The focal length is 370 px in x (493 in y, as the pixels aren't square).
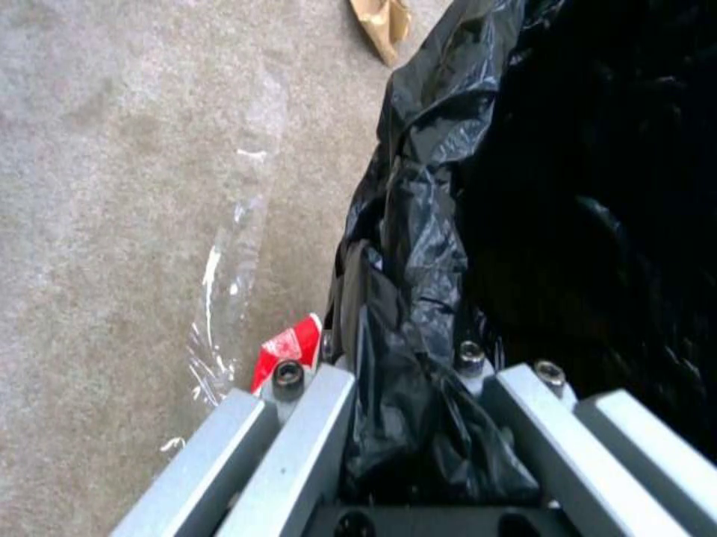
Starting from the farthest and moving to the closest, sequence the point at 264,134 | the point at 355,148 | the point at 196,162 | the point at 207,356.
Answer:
the point at 355,148 > the point at 264,134 > the point at 196,162 > the point at 207,356

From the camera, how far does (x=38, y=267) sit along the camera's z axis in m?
0.320

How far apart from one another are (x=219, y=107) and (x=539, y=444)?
47.0 centimetres

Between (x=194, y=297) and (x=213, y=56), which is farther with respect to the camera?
(x=213, y=56)

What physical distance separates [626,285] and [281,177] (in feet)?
1.202

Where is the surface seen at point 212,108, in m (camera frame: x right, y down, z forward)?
(-0.179, -0.147, 0.449)

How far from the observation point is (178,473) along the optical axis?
0.217ft

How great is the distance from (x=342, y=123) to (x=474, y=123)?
444mm

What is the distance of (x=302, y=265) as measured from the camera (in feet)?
1.425

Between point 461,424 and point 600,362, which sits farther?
point 600,362

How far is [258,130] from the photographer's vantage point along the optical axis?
0.469m

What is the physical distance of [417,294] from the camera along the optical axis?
94mm

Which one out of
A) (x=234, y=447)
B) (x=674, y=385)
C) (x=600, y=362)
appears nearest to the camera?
(x=234, y=447)

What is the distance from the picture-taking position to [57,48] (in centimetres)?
38.6

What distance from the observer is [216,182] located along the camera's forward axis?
0.421 m

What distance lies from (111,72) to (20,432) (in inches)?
11.32

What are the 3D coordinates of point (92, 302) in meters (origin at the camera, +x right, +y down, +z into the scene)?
(-0.241, 0.024, 0.329)

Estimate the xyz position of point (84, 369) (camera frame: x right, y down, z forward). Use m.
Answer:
(-0.234, 0.066, 0.311)

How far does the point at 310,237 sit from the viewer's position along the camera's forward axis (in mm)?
451

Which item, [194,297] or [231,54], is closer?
[194,297]

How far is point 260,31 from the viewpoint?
1.715 feet

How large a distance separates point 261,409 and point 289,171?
41.2 cm

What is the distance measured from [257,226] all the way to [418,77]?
1.079 feet
